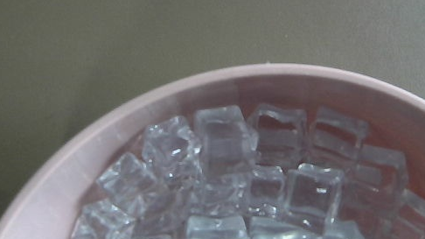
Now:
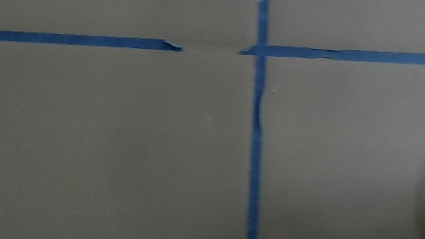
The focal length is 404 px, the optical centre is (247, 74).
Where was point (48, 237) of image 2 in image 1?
out of view
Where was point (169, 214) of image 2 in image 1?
out of view
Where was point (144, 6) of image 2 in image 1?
out of view
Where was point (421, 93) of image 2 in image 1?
out of view
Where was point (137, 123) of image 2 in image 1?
out of view
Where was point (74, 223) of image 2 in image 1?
out of view
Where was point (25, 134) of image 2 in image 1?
out of view
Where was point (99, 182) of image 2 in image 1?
out of view
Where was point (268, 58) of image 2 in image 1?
out of view
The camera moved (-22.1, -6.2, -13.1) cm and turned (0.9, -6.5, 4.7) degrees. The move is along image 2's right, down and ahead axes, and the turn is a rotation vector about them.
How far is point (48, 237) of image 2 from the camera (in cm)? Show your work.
Match in image 1: out of view, so can't triangulate
Depth ≈ 37.9 cm
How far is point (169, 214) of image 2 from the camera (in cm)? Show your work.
Match in image 1: out of view, so can't triangulate
Depth ≈ 37.4 cm
